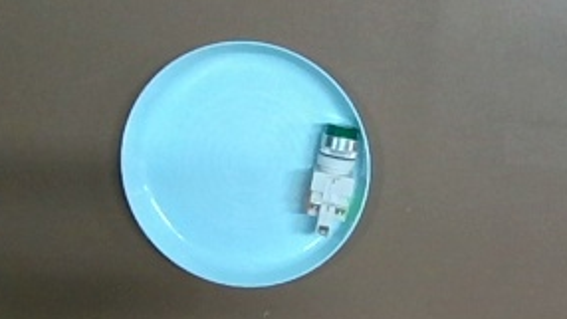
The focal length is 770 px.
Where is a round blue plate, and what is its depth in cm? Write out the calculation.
Pixel: (223, 133)
Opposite edges: (121, 164), (369, 164)
Apparent size = 369 - 121 = 248 px
True size ≈ 18.5 cm
Depth = focal length * true size / apparent size = 770 * 18.5 / 248 = 57.4 cm
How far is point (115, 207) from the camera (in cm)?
59.3
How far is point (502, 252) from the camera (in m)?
0.600
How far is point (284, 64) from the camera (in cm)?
56.4
